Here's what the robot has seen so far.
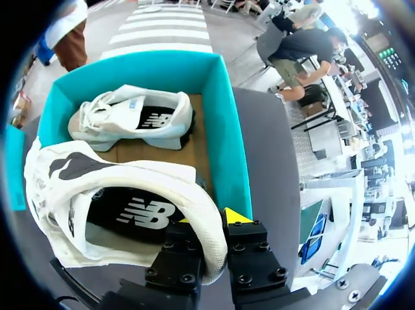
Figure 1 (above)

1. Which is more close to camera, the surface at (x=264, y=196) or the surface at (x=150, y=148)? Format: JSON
{"value": "surface at (x=150, y=148)"}
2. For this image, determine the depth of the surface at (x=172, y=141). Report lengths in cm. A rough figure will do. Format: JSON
{"value_cm": 26}
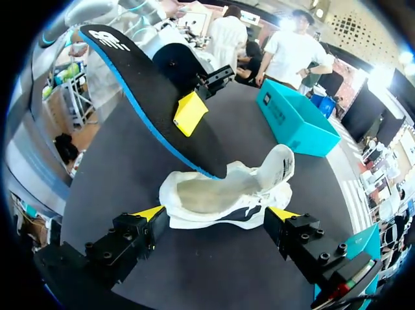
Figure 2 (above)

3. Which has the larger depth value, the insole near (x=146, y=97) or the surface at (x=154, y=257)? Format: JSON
{"value": "surface at (x=154, y=257)"}
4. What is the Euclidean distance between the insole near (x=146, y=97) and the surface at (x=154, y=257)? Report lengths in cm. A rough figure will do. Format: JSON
{"value_cm": 26}
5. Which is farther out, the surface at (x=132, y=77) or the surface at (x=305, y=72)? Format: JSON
{"value": "surface at (x=305, y=72)"}
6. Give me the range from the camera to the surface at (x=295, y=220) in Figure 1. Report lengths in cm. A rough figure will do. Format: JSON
{"value_cm": 39}
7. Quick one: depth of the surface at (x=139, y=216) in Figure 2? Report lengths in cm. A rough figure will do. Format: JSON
{"value_cm": 7}
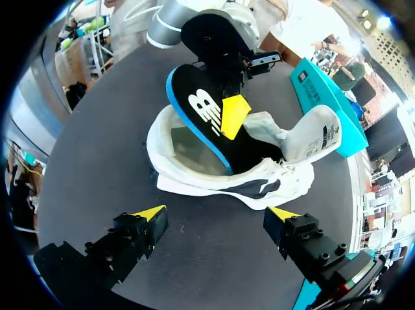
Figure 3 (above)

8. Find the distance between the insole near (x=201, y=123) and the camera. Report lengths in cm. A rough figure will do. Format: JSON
{"value_cm": 10}
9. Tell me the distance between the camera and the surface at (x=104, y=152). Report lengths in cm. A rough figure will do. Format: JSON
{"value_cm": 18}
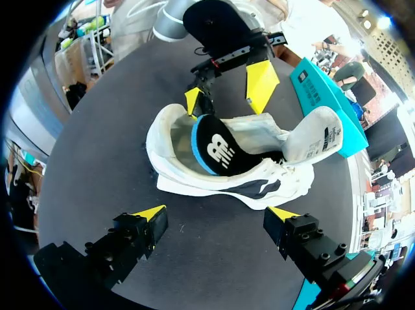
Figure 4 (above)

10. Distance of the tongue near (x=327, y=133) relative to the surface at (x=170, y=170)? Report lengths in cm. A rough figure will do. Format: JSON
{"value_cm": 16}
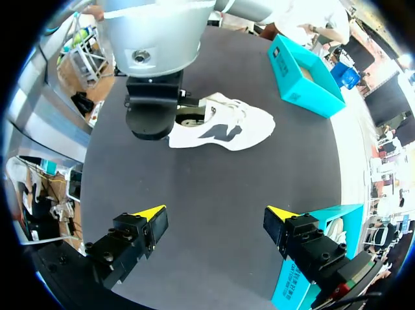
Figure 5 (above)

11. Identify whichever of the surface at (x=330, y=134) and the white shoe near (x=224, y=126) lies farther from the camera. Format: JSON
{"value": "surface at (x=330, y=134)"}
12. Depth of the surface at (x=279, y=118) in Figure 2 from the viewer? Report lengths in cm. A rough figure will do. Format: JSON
{"value_cm": 47}
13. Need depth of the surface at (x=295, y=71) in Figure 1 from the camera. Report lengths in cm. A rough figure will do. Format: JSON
{"value_cm": 89}
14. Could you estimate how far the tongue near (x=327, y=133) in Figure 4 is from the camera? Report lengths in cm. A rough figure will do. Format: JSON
{"value_cm": 10}
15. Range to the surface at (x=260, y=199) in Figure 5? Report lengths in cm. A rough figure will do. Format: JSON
{"value_cm": 34}
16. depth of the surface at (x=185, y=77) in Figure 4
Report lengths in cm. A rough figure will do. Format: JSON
{"value_cm": 29}
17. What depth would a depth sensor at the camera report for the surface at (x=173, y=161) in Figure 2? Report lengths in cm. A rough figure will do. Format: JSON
{"value_cm": 33}
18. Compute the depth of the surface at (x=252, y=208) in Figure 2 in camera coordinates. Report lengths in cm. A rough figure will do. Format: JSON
{"value_cm": 23}
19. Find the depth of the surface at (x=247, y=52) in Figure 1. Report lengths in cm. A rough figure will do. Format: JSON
{"value_cm": 157}
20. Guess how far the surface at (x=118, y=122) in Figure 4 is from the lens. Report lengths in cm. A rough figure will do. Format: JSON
{"value_cm": 20}
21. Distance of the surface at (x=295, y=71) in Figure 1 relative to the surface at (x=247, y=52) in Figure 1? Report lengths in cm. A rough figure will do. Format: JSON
{"value_cm": 110}
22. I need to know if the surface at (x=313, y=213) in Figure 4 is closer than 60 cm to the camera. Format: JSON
{"value": true}
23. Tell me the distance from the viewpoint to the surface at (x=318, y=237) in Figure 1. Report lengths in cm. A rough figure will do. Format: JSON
{"value_cm": 132}
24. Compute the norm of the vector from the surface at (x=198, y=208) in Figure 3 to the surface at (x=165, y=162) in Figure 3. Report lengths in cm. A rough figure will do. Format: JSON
{"value_cm": 10}
